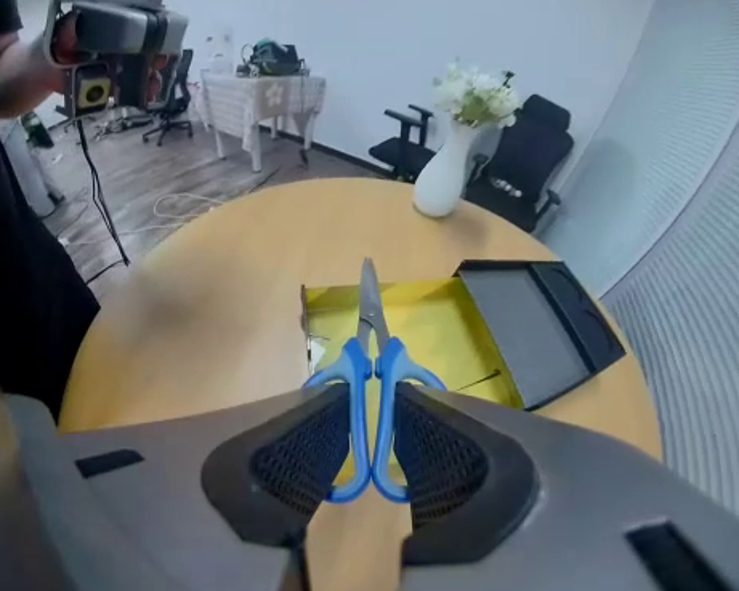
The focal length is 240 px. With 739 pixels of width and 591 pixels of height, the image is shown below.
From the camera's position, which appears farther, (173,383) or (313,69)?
(313,69)

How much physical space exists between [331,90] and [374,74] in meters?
0.487

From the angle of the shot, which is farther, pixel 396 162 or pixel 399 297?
pixel 396 162

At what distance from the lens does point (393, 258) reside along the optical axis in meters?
0.403

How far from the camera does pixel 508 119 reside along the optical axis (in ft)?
1.031

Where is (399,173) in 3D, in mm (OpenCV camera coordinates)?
(213, -843, 1543)

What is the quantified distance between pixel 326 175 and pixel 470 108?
1947 millimetres

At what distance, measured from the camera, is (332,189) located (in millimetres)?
501

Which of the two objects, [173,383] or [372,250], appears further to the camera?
[372,250]

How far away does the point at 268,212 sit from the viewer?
0.412 metres

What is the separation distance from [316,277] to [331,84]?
2.429 m

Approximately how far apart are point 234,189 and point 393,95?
1.535m

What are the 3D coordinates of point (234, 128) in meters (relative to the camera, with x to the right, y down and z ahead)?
(-1.084, -1.299, 1.513)

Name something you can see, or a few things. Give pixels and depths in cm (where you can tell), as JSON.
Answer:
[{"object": "scissors", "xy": [366, 314]}, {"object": "box", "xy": [443, 332], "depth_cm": 32.5}]

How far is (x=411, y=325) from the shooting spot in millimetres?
322

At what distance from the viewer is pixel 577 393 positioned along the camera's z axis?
1.006 ft

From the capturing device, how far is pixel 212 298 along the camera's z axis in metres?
0.289

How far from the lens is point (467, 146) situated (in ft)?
1.301
